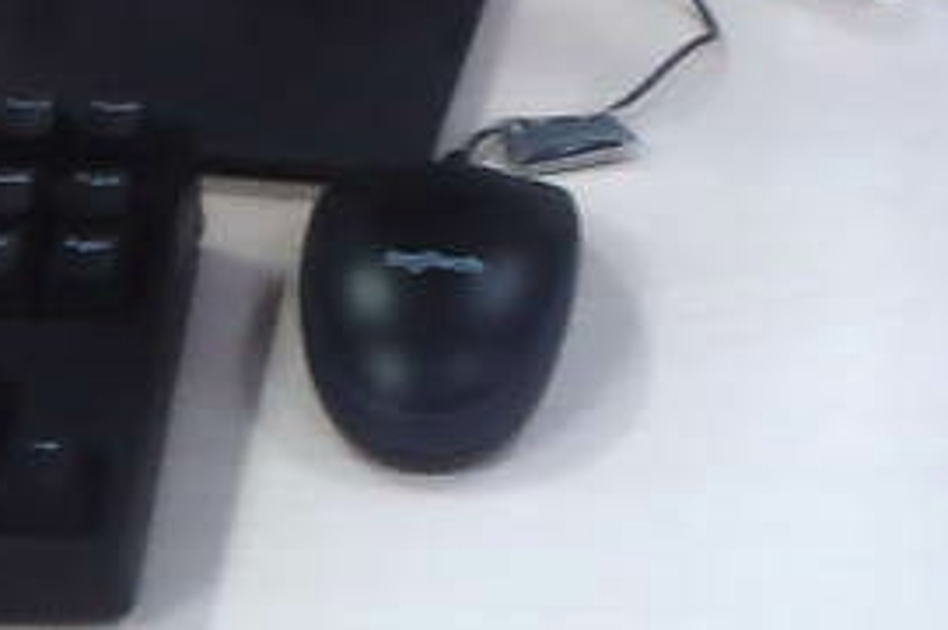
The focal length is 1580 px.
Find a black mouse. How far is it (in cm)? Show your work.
Pixel: (442, 299)
Edges: (299, 316), (571, 316)
Size in pixels = 571 - 299 = 272 px
Physical size: about 5.8 cm
Distance from the camera = focal length * physical size / size in pixels = 1580 * 5.8 / 272 = 33.7 cm
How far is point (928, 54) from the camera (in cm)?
51.0
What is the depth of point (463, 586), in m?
0.303
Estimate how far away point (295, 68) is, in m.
0.459
